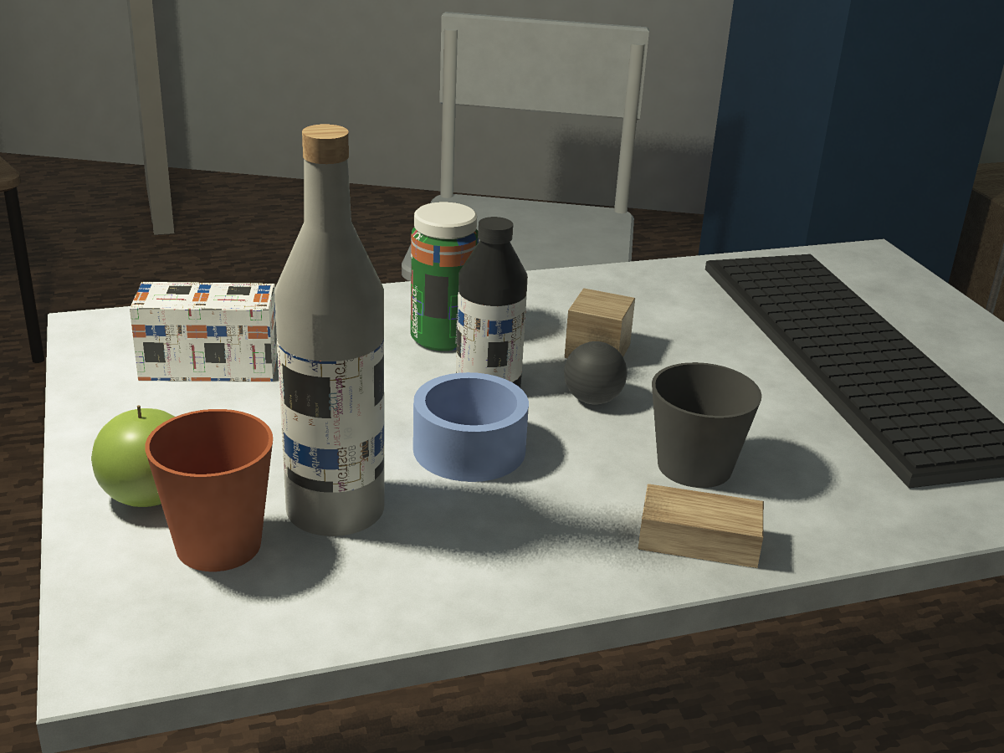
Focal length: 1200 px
Q: From the camera, how far is the keyboard at (868, 371)? Use cm.
A: 113.0
Q: From the camera, how far is pixel (412, 409)? Use cm.
A: 106.3
Q: From the camera, how far is pixel (684, 519)? Use cm.
A: 88.9
Q: From the camera, how far is the bottle at (492, 305)? Use cm.
A: 103.6
Q: From the camera, how far is the cup at (701, 437)? Use cm.
A: 94.3
Q: From the camera, how far is pixel (719, 694)? Use cm.
A: 197.8
Q: distance camera pixel (189, 438)
Use cm.
A: 87.4
